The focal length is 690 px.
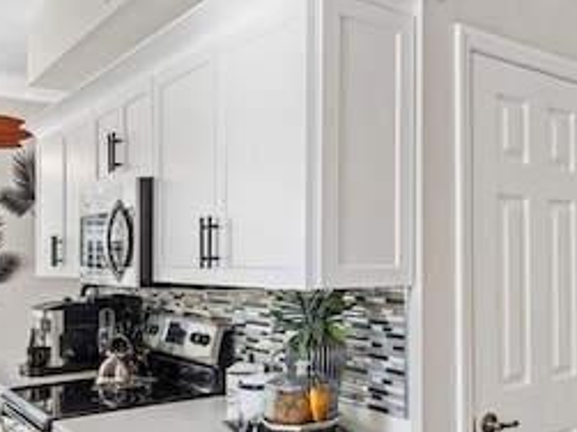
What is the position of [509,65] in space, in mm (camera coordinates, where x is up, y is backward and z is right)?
(490, -2160, 710)

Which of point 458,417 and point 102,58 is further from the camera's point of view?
point 102,58

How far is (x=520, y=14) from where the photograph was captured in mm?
2219

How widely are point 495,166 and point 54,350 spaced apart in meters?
2.60

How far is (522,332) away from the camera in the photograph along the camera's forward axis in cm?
212

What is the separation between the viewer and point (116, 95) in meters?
3.25

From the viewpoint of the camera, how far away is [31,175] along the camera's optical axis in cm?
608

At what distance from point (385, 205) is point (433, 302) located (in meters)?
0.31

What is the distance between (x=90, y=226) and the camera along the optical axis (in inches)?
136

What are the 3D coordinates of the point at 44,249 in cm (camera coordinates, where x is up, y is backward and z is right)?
(-20, -433, -130)

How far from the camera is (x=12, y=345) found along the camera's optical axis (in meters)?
5.90

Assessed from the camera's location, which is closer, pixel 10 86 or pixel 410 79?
pixel 410 79

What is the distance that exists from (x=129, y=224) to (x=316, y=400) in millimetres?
1289

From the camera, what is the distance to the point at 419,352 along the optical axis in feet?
6.22

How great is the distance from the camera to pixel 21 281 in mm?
5983

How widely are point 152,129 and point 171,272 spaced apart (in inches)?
21.7

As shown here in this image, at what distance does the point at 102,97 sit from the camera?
3.42 m

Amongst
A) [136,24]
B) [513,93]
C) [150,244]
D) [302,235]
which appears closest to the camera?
[302,235]

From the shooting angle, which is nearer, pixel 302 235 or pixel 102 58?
pixel 302 235

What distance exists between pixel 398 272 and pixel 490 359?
0.45 meters

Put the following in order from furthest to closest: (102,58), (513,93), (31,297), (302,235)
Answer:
1. (31,297)
2. (102,58)
3. (513,93)
4. (302,235)

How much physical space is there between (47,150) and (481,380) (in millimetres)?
3094

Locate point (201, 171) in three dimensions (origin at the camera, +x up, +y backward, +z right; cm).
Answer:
(14, -242, -26)
